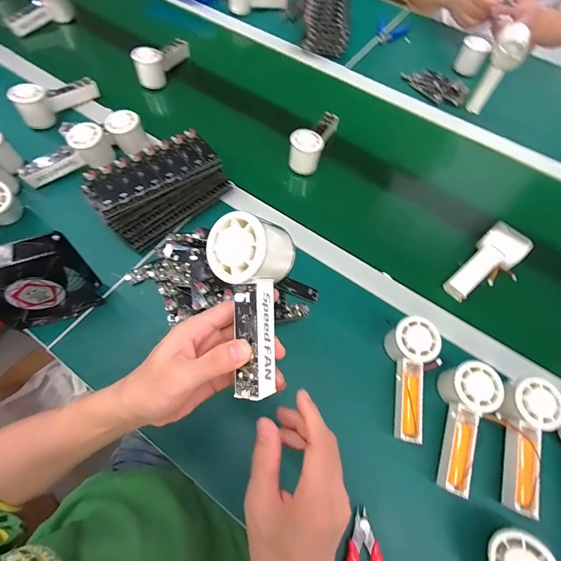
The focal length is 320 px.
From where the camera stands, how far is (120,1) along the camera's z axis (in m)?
1.040

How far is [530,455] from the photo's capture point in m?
0.383

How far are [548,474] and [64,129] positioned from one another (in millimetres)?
922

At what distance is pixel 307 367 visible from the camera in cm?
54.2

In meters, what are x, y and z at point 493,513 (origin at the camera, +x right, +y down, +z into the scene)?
(0.255, 0.278, 0.386)

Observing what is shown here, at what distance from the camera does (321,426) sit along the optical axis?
25.5cm

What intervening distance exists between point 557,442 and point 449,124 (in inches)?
26.35

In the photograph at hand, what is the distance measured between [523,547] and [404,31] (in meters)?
1.087

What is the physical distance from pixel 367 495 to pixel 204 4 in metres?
1.187

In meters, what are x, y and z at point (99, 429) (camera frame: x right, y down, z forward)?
(-0.154, 0.127, 0.275)

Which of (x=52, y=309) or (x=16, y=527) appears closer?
(x=16, y=527)

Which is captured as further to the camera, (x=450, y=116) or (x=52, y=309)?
(x=450, y=116)

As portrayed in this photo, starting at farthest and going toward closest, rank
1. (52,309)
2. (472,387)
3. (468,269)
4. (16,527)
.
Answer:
(468,269)
(52,309)
(472,387)
(16,527)

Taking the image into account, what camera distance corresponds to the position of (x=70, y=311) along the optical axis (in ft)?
1.537

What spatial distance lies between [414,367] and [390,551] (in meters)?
0.232

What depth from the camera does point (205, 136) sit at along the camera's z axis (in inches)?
35.35

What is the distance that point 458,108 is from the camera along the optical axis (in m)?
0.744

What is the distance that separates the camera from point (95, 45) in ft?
3.753

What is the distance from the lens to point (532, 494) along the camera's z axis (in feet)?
1.210

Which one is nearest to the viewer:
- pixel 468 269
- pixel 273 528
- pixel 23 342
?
pixel 273 528

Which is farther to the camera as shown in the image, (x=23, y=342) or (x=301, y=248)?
(x=23, y=342)

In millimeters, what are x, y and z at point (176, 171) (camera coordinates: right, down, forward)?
(-163, -171, 506)

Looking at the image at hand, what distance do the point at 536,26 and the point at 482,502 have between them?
1.089m
